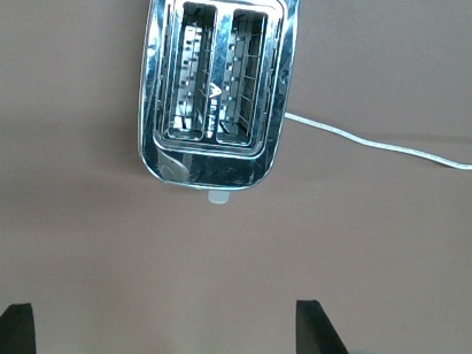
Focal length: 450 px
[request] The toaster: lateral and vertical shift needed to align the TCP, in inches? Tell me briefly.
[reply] Just 2 in right and 4 in up.
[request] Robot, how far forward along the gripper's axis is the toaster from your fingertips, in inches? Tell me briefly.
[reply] Around 12 in to go.
